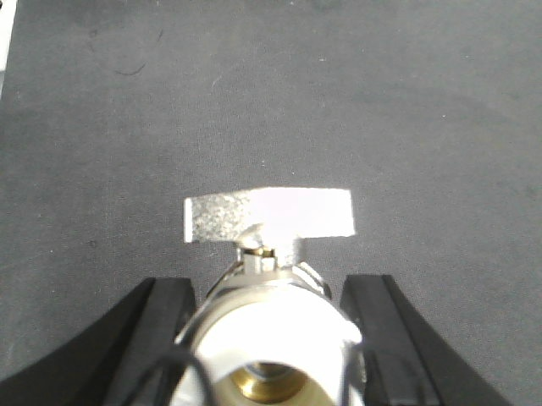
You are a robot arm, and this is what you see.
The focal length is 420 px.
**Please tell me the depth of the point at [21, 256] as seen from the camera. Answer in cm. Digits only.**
42.1

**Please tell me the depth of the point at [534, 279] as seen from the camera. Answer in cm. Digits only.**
43.3

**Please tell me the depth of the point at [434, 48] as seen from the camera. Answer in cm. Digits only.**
59.0

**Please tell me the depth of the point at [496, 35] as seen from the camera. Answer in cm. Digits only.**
59.8

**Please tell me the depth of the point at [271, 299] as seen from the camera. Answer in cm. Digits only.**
9.4

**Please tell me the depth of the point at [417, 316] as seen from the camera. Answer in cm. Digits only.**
9.5

